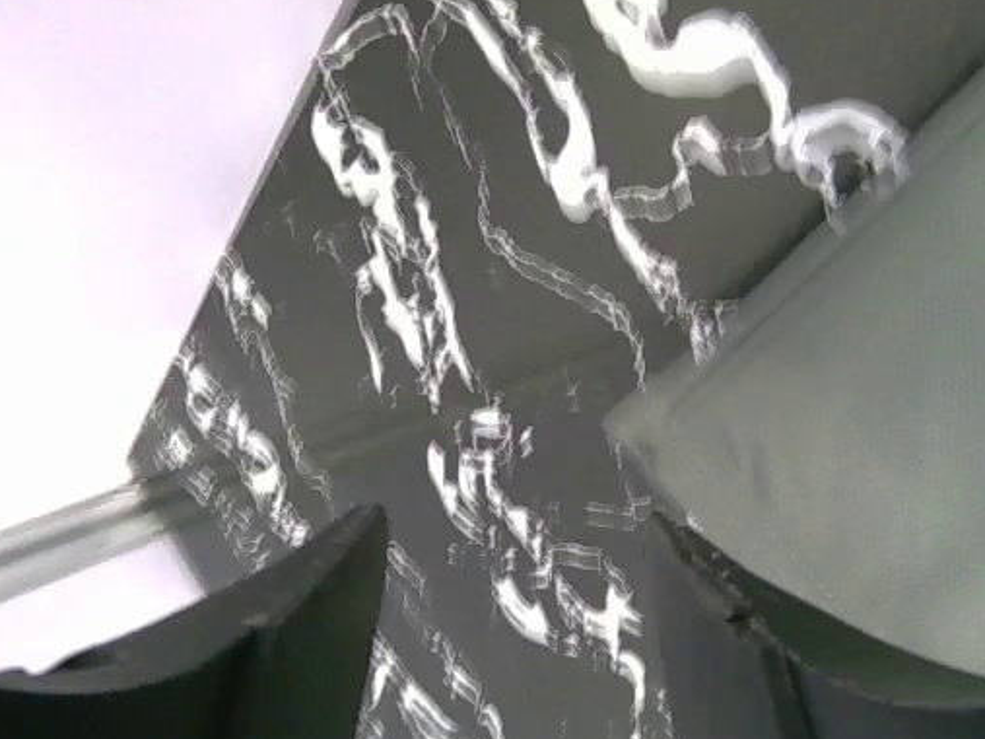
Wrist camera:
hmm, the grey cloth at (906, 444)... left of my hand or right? Right.
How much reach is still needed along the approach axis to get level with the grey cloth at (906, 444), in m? Approximately 0.031 m.
